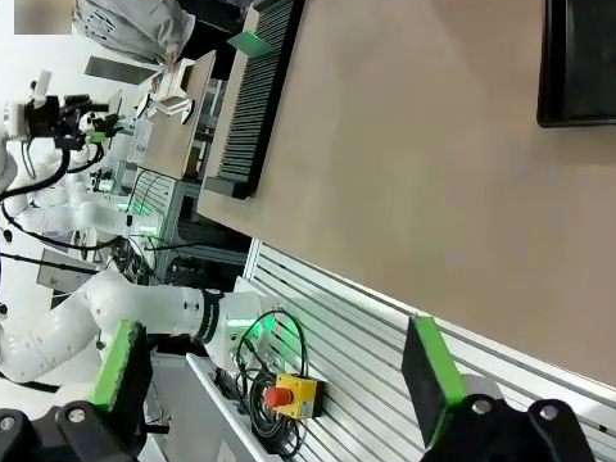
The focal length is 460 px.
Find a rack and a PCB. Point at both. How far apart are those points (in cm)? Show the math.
Rack: at (258, 114), depth: about 92.3 cm
PCB: at (250, 46), depth: about 98.0 cm
Difference across the image: about 16.5 cm
Depth difference = 98.0 - 92.3 = 5.7 cm
Straight-line distance = sqrt(difference across the image^2 + depth difference^2) = sqrt(16.5^2 + 5.7^2) = 17.5 cm
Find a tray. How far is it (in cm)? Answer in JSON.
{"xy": [549, 32], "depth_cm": 35.6}
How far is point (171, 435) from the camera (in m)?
1.258
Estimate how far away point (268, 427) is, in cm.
89.5
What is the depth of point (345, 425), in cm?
73.3
